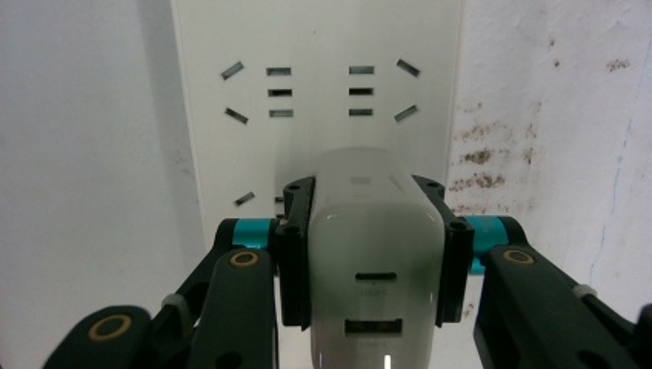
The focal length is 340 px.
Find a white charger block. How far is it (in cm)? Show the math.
Position in the image: (377, 223)
Edges: (309, 259), (442, 259)
Size in the image = 442 − 309 = 133 px
Real size ≈ 2.9 cm
Distance from the camera = focal length × real size ÷ size in the image = 340 × 2.9 ÷ 133 = 7.4 cm
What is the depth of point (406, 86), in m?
0.10
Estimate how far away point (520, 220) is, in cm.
14.7
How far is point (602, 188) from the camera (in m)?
0.14
